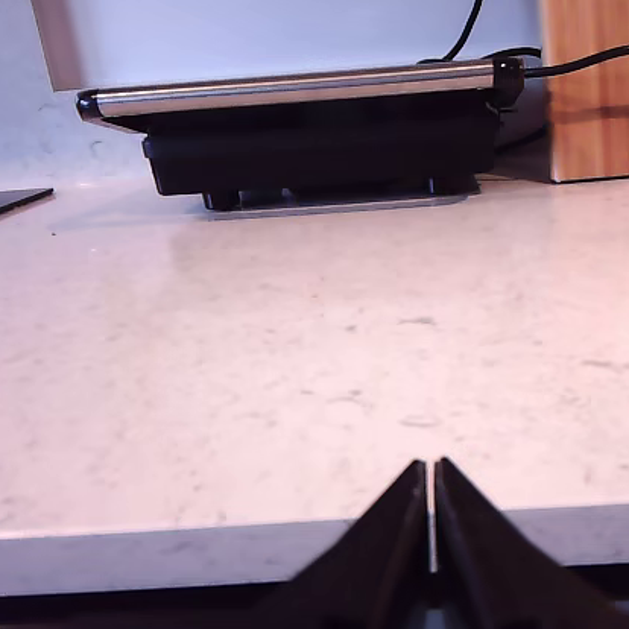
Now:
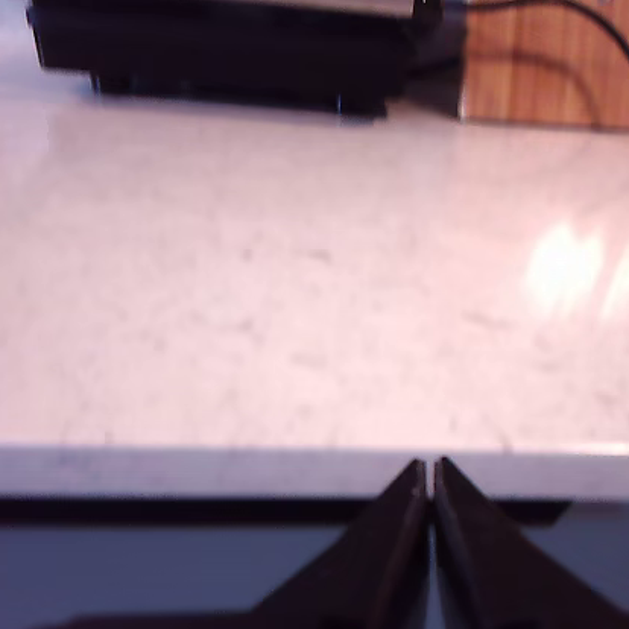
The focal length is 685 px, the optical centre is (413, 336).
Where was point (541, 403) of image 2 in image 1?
out of view
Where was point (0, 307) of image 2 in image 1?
[121, 402]
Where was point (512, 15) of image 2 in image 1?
[595, 71]
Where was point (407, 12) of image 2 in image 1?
[488, 82]
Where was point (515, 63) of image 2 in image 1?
[605, 118]
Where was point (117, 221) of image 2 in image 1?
[229, 314]
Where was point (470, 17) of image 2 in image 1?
[551, 80]
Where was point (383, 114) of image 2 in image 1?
[476, 190]
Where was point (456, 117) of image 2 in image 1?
[550, 181]
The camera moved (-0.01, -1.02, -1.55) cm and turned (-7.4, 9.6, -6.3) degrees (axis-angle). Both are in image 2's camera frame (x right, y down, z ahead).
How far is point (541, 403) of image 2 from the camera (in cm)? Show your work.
Match in image 1: out of view, so can't triangulate
Depth: about 21.6 cm
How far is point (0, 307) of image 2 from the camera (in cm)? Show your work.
Match in image 1: (121, 402)
Lens distortion: small
Corrected for the turn = (121, 402) rotated by (7.4, -9.6, 6.3) degrees = (-27, 273)
Shift in y = 273 - 307 = -34 px
Pixels from centre = 273 - 336 = -63 px
Depth = (focal length * move down - pixels from centre * move ahead) / shift = (685 * (-1.02) - (-63) * (-1.55)) / (-34) = (-698.7 - 97.65) / (-34) = -796.35 / (-34) = 23.4 cm
